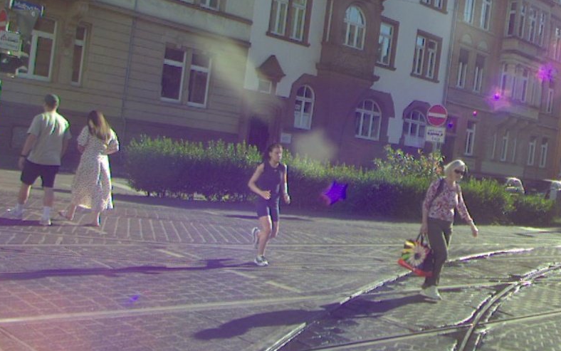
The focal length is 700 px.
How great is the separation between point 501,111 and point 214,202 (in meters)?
29.0

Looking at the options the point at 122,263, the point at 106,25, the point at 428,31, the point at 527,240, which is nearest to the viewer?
the point at 122,263

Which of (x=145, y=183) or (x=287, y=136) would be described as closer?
(x=145, y=183)

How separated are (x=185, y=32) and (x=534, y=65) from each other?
82.3 ft

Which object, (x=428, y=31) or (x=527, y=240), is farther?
(x=428, y=31)

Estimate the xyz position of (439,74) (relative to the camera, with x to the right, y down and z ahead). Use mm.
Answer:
(9100, -5572, 39074)

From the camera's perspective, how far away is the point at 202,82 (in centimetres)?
3245

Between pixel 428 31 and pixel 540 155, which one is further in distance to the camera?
pixel 540 155

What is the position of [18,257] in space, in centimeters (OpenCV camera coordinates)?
(-301, 92, 886)

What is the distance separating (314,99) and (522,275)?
2220cm

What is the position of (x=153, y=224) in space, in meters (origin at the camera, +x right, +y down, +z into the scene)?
(-2.18, 0.83, 13.00)

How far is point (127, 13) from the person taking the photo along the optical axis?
87.2 ft

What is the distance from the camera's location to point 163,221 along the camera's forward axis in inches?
543

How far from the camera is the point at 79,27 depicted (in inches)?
1020

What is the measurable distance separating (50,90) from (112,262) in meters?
17.5

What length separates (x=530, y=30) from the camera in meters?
43.0

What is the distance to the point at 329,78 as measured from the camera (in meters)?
32.6

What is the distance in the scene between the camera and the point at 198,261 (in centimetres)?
997

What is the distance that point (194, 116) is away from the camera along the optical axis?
2922 cm

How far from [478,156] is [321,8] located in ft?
50.5

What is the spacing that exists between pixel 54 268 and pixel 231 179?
9.21 metres

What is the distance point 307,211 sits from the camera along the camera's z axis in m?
18.0

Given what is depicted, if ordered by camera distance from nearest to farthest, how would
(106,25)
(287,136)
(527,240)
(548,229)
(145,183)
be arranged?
(145,183)
(527,240)
(548,229)
(106,25)
(287,136)
